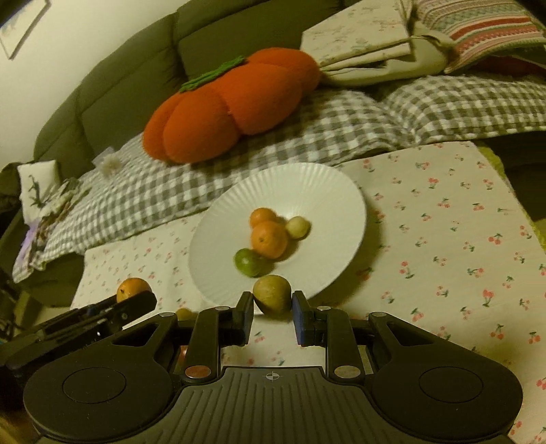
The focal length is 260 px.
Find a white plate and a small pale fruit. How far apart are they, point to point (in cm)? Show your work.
White plate: at (315, 191), depth: about 30.7 cm
Small pale fruit: at (298, 227), depth: about 28.8 cm
Gap in the image plane: about 5.0 cm
Depth gap = 30.7 - 28.8 = 1.9 cm
Straight-line distance = sqrt(gap in the image plane^2 + depth gap^2) = sqrt(5.0^2 + 1.9^2) = 5.3 cm
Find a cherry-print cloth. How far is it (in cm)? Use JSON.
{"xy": [450, 256], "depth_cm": 21.1}
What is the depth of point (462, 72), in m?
0.32
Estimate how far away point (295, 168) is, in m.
0.33
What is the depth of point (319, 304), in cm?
24.1
